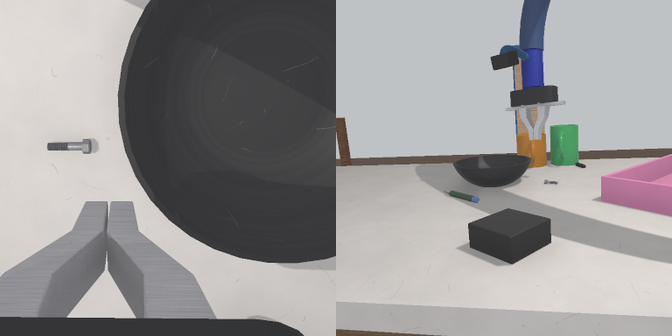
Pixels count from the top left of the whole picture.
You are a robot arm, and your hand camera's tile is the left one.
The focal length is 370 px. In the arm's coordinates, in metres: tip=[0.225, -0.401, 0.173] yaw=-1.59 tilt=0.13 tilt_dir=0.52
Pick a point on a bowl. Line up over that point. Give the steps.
Bowl: pixel (268, 96)
Spot straight below the gripper: (128, 161)
Gap right in the picture ≈ 0.078 m
Gap up in the picture ≈ 0.040 m
Picture right, in the arm's axes = (cos(yaw), sin(yaw)) = (cos(-1.59), sin(-1.59)) = (-0.019, -1.000)
Picture up, in the arm's axes = (-sin(yaw), cos(yaw)) = (1.000, -0.019)
Move = gap right × picture right + gap up × picture up = 0.078 × (-0.019, -1.000) + 0.040 × (1.000, -0.019) = (0.039, -0.079) m
New position = tip + move = (0.225, -0.401) + (0.039, -0.079) = (0.264, -0.480) m
Distance to move = √(0.039² + (-0.079)²) = 0.088 m
Lined up before the move (within 0.02 m)? 0.088 ≥ 0.02, so no
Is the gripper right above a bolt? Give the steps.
Bolt: pixel (71, 146)
Spot straight below the gripper: (128, 161)
Gap right in the picture ≈ -0.032 m
Gap up in the picture ≈ 0.010 m
Picture right, in the arm's axes = (cos(yaw), sin(yaw)) = (cos(-1.59), sin(-1.59)) = (-0.019, -1.000)
Picture up, in the arm's axes = (-sin(yaw), cos(yaw)) = (1.000, -0.019)
Move = gap right × picture right + gap up × picture up = -0.032 × (-0.019, -1.000) + 0.010 × (1.000, -0.019) = (0.011, 0.032) m
New position = tip + move = (0.225, -0.401) + (0.011, 0.032) = (0.236, -0.369) m
Distance to move = √(0.011² + 0.032²) = 0.034 m
Lined up (within 0.02 m)? 0.034 ≥ 0.02, so no
